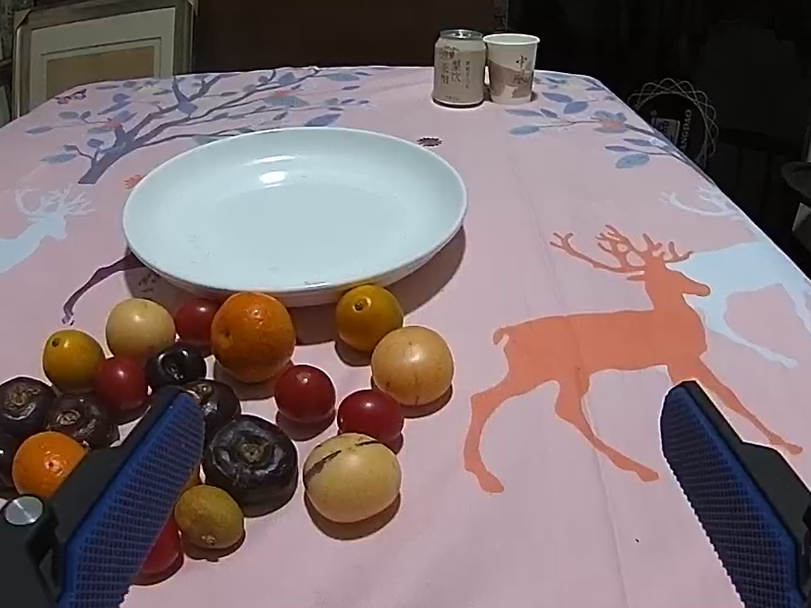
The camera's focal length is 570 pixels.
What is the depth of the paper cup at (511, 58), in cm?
73.1
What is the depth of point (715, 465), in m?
0.08
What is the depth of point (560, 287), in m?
0.38
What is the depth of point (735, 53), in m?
1.44
